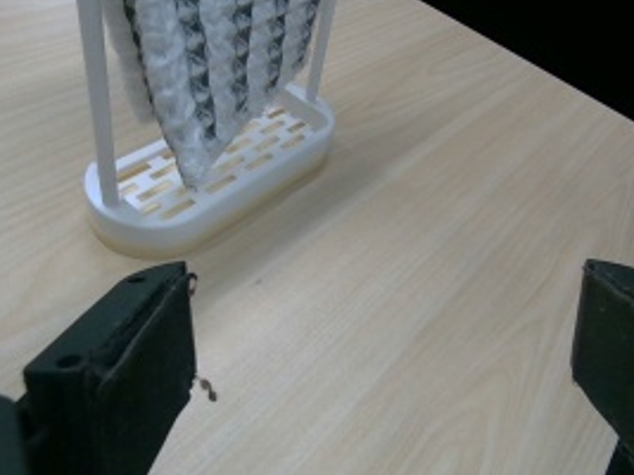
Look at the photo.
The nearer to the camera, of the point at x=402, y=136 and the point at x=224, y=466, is the point at x=224, y=466.
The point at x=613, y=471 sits 23.8 cm from the camera.
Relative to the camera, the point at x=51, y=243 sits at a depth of 26.1 cm.
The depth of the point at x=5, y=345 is 22.2 cm.
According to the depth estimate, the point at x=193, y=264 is 27.0 cm from the camera.
